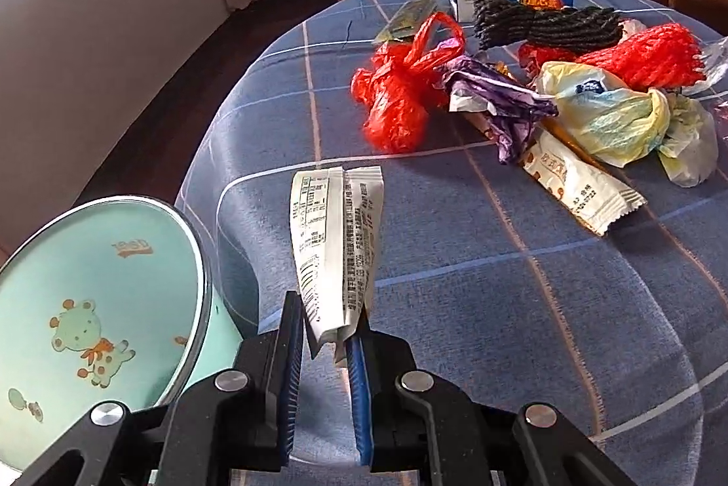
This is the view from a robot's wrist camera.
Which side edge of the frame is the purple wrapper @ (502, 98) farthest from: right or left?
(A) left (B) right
A
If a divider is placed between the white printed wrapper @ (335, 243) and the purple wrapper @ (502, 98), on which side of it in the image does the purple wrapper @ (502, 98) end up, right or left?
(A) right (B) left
A
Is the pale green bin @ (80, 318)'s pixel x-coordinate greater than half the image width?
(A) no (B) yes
A
